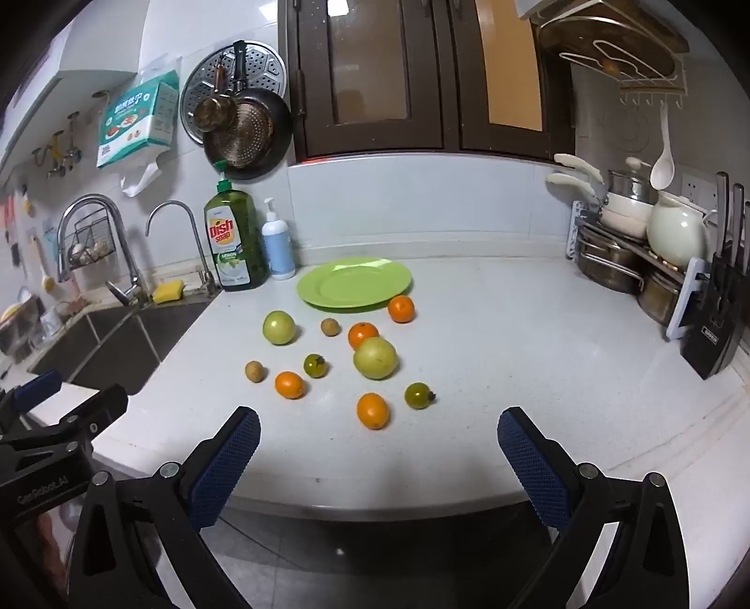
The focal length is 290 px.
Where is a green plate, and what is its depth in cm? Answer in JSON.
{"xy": [350, 282], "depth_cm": 57.8}
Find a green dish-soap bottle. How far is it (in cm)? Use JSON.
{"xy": [230, 219], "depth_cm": 51.0}
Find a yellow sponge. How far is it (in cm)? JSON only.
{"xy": [170, 290], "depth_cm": 63.3}
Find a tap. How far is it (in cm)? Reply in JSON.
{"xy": [136, 293], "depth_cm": 60.0}
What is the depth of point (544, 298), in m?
0.491
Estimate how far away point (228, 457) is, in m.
0.078
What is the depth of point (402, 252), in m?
0.677
